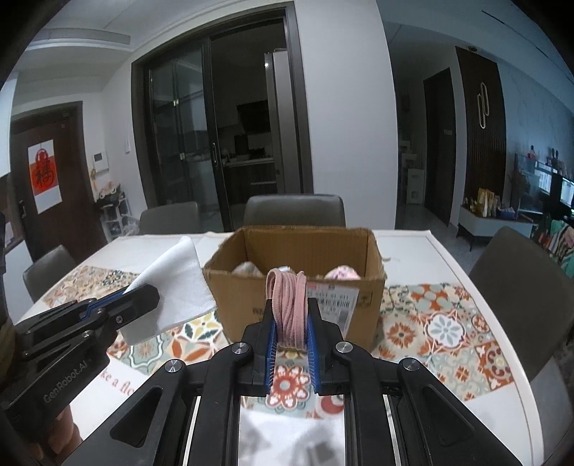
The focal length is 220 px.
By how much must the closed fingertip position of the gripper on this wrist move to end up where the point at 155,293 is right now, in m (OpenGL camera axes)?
(-0.095, 0.004, -0.002)

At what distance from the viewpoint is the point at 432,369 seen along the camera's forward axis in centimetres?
24.4

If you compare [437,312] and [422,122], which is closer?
[437,312]

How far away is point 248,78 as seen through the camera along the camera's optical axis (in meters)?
2.779

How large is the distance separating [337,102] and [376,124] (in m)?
0.291

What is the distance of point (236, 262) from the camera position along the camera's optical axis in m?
0.377

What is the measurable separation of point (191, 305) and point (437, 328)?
15.15 inches

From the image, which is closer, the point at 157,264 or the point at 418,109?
the point at 157,264

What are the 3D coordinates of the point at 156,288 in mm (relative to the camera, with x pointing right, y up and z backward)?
(-94, -29, -134)

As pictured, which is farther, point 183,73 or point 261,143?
point 261,143

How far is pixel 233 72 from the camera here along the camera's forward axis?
265.3 cm

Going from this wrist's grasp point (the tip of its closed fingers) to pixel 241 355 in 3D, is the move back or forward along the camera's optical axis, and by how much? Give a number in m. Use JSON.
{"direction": "back", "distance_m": 0.058}

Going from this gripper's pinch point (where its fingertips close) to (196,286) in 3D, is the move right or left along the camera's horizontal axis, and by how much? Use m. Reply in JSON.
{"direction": "left", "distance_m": 0.068}

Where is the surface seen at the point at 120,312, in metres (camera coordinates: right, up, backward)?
(-0.098, -0.037, -0.095)

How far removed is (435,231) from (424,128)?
5.777 ft

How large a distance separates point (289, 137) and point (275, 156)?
0.770 ft

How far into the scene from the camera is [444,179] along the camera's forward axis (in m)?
2.347

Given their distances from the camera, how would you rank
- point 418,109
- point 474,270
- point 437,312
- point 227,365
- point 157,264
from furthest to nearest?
point 418,109, point 474,270, point 437,312, point 157,264, point 227,365

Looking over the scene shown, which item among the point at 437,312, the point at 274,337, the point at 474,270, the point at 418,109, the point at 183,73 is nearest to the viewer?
the point at 274,337

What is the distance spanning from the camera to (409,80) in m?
2.404

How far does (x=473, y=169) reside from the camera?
1.700 metres

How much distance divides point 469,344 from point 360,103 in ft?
4.592

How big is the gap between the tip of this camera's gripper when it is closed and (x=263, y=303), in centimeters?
15.3

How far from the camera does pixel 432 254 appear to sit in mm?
525

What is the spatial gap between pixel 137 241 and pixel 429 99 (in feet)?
12.234

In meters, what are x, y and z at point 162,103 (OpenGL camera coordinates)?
(-1.132, 1.272, -1.406)

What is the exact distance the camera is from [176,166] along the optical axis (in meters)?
1.683
